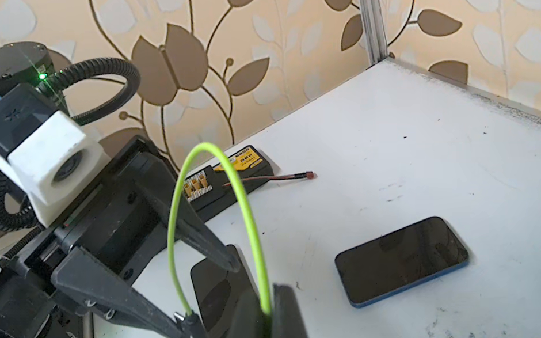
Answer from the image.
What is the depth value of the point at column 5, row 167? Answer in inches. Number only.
7.7
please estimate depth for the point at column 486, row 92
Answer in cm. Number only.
68.2
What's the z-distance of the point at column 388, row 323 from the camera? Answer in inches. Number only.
18.0
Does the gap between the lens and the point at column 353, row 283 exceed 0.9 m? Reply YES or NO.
NO
